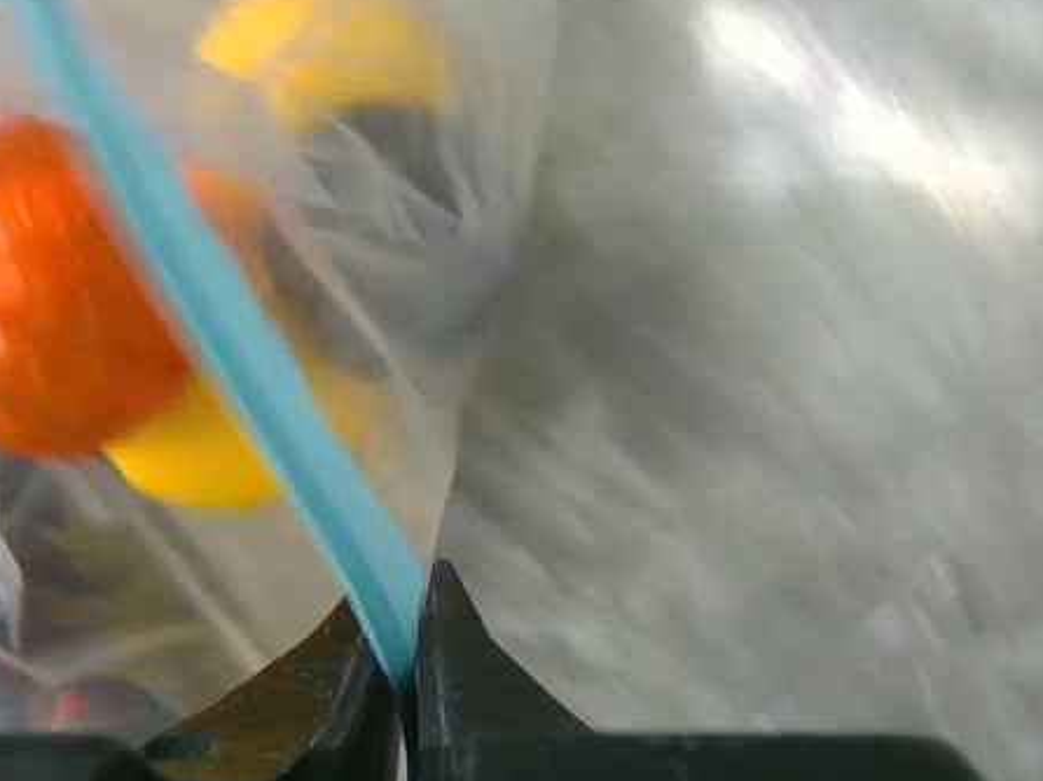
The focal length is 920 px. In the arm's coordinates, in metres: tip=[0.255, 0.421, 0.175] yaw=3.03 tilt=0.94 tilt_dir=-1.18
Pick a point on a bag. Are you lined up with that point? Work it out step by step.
Bag: at (94, 235)
Going straight down, the gripper lands at: (716, 488)
Offset right in the picture ≈ -0.079 m
Offset up in the picture ≈ 0.062 m
Picture right, in the arm's axes = (cos(yaw), sin(yaw)) = (cos(3.03), sin(3.03)) = (-0.994, 0.111)
Picture up, in the arm's axes = (-sin(yaw), cos(yaw)) = (-0.111, -0.994)
Move = offset right · picture right + offset up · picture up = -0.079 · (-0.994, 0.111) + 0.062 · (-0.111, -0.994) = (0.072, -0.070) m
New position = tip + move = (0.255, 0.421) + (0.072, -0.070) = (0.327, 0.351) m
Length of the move = √(0.072² + (-0.070)²) = 0.100 m
Lined up (within 0.02 m)? 0.100 ≥ 0.02, so no
